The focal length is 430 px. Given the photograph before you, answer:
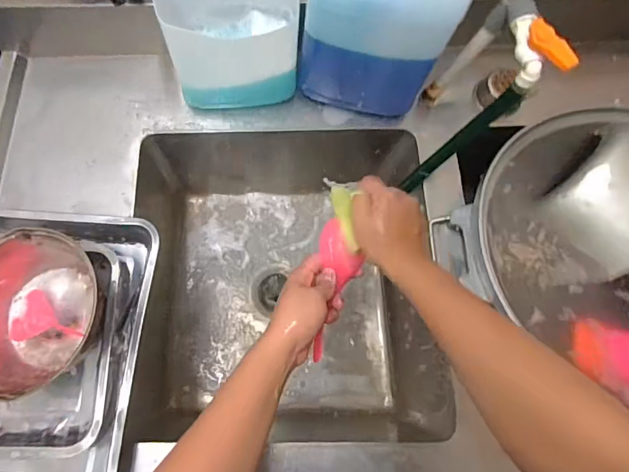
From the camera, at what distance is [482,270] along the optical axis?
0.63 meters

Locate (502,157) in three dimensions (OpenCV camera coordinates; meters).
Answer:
(0.274, -0.120, 0.675)

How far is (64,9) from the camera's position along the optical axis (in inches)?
27.33

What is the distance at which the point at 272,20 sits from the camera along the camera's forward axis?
0.63 meters

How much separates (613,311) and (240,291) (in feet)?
2.05

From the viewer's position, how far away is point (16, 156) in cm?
65.6

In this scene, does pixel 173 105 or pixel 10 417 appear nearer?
pixel 10 417

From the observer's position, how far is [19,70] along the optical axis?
2.232 ft

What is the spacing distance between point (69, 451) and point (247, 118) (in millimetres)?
534

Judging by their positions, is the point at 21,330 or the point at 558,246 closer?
the point at 21,330

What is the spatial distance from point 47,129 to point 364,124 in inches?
21.35

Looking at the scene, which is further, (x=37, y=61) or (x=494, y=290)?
(x=37, y=61)

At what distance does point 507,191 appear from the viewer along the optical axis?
0.67 m

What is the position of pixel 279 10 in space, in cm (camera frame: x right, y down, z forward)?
(-5.3, -34.5, 62.3)

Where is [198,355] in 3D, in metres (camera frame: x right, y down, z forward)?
(-0.242, 0.240, 0.893)

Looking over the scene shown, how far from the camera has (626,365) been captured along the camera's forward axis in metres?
0.62

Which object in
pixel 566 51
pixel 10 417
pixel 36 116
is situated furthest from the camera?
pixel 36 116

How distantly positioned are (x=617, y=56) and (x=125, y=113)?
846mm

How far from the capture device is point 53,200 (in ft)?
2.09

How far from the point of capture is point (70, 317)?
612 millimetres

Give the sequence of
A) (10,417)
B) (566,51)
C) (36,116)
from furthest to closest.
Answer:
(36,116) > (10,417) > (566,51)

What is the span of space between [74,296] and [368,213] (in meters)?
0.44

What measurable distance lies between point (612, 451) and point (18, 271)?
661 mm
